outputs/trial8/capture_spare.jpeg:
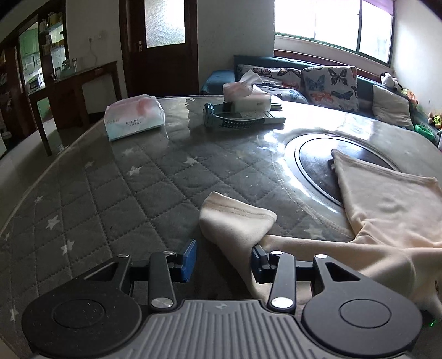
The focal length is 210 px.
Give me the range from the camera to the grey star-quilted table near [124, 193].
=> From the viewpoint of this photo, the grey star-quilted table near [124, 193] is 249 millimetres away.
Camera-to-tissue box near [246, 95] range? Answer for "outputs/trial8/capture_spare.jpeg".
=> The tissue box near [246, 95] has a depth from the camera of 410 millimetres.
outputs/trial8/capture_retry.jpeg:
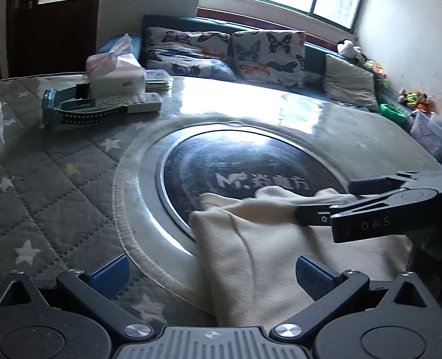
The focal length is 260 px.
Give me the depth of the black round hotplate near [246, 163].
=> The black round hotplate near [246, 163] lies at roughly 313 millimetres from the camera.
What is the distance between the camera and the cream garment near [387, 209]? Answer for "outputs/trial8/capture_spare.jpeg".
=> The depth of the cream garment near [387, 209] is 225 millimetres.
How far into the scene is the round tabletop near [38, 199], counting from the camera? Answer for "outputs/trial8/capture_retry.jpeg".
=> The round tabletop near [38, 199] is at a depth of 195 millimetres.
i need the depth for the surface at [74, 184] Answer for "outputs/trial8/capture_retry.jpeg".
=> The range from the camera to the surface at [74, 184] is 221 millimetres.
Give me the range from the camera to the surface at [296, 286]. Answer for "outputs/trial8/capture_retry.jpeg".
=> The range from the camera to the surface at [296, 286] is 164 millimetres.
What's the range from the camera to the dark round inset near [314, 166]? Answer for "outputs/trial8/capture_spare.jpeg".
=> The depth of the dark round inset near [314, 166] is 307 millimetres.
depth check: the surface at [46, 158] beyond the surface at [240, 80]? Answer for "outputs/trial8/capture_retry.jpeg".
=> no
